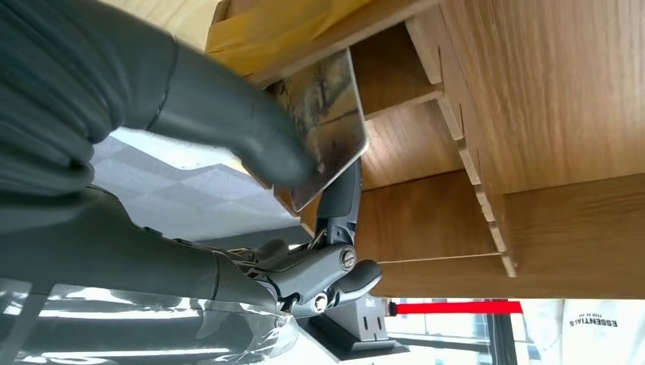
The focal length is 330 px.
[request] what's the gap in depth from pixel [393, 306] to pixel [506, 325]
(A) 917 cm (B) 260 cm (C) 488 cm (D) 139 cm
[reply] D
[request] Guess how far pixel [513, 344] is from the lens.
(A) 189 cm (B) 290 cm (C) 124 cm
[reply] B
[request] If you measured straight from pixel [513, 344] to pixel [393, 306] with a ruler, what would you get?
(A) 206 cm (B) 139 cm (C) 93 cm
[reply] A
